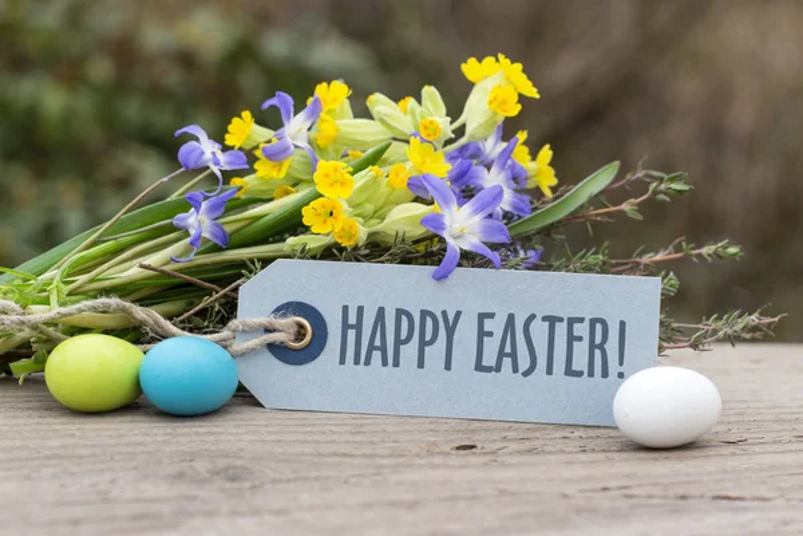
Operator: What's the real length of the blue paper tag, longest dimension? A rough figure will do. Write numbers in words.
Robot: twelve centimetres
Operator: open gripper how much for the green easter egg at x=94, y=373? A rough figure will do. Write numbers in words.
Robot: three centimetres
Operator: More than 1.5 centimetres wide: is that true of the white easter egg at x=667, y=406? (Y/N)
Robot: Y
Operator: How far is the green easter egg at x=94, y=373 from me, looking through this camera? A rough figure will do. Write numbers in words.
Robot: thirty-seven centimetres
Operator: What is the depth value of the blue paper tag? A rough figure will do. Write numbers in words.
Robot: thirty-nine centimetres
